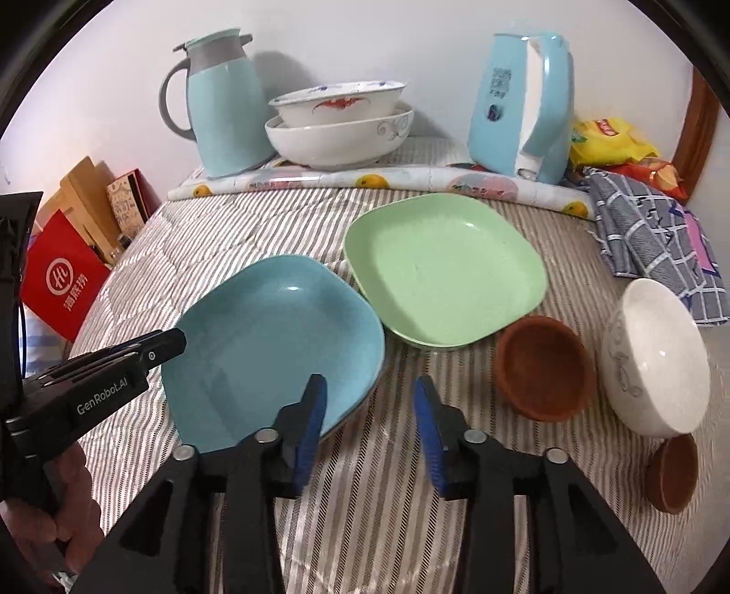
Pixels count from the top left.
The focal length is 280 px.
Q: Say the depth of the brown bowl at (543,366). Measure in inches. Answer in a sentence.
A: The z-distance from the camera to the brown bowl at (543,366) is 6 in.
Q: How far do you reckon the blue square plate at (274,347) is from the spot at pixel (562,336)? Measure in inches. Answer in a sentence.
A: The distance from the blue square plate at (274,347) to the spot at pixel (562,336) is 8 in.
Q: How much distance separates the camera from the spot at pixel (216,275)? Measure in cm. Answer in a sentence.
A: From the lens, the spot at pixel (216,275) is about 24 cm away.
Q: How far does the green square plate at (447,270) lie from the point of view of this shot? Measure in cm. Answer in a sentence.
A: The camera sees the green square plate at (447,270) at a depth of 23 cm.
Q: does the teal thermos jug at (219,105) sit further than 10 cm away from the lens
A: Yes
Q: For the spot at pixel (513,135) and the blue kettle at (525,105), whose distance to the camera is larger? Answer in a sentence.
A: Of the two, the spot at pixel (513,135) and the blue kettle at (525,105), the farther is the spot at pixel (513,135).
